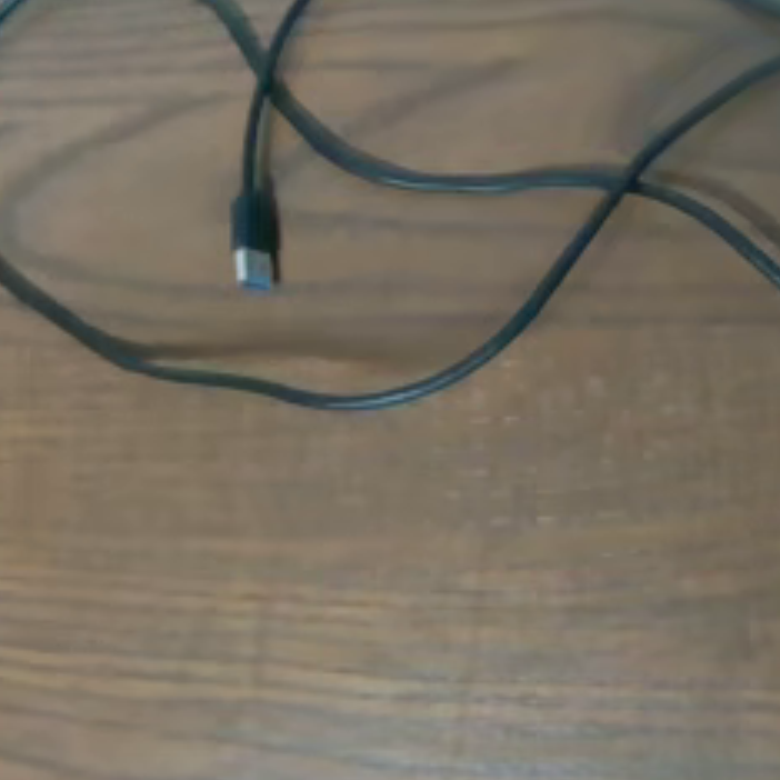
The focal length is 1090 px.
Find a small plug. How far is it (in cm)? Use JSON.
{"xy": [255, 218], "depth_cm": 36.9}
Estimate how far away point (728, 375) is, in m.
0.31
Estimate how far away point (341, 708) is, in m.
0.32
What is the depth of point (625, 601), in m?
0.30
